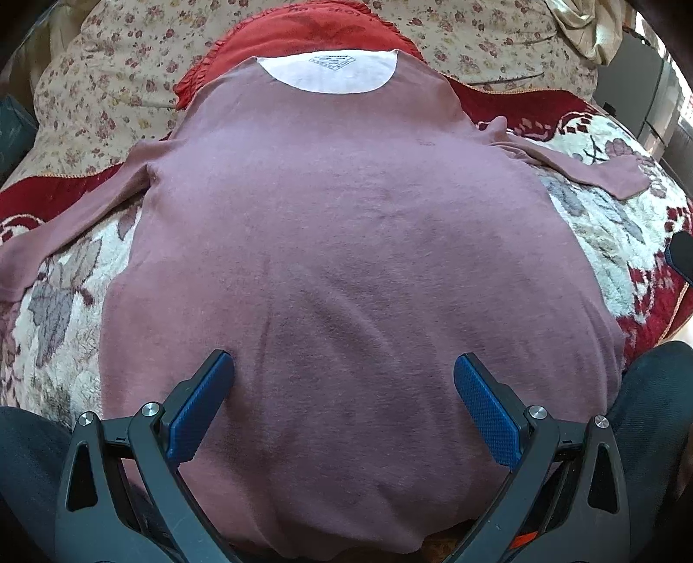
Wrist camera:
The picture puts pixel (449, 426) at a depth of 11.3 cm.
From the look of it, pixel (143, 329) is 11.9 cm from the camera.
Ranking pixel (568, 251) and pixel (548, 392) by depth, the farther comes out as pixel (568, 251).
